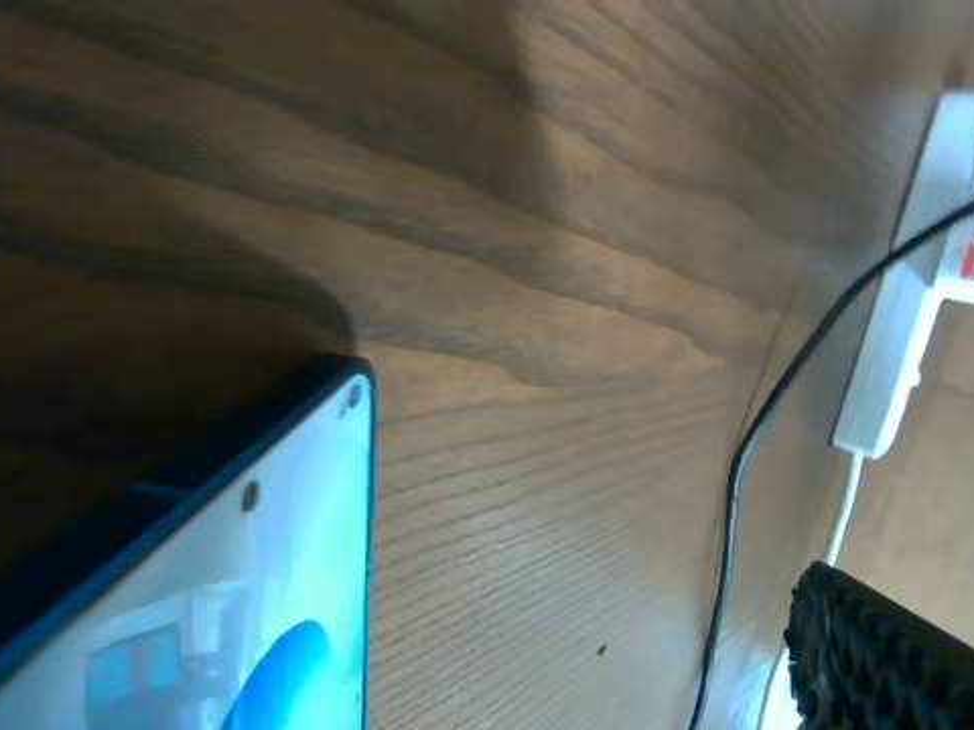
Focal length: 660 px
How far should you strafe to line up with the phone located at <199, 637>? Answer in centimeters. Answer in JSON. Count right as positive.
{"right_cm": -3.3}
